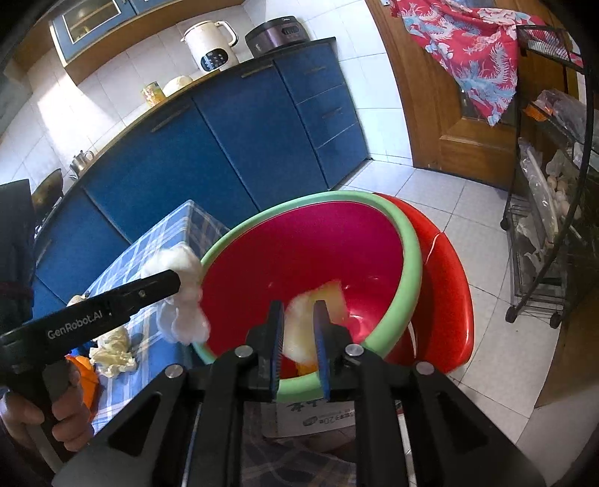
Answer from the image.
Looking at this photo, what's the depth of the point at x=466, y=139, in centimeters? about 73.3 cm
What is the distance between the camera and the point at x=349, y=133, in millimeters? about 1113 mm
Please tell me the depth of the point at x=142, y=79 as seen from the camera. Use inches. about 29.2 in
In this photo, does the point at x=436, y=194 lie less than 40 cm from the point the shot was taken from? nope
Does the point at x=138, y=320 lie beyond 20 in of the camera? nope
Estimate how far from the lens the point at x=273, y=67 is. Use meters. about 0.720 m
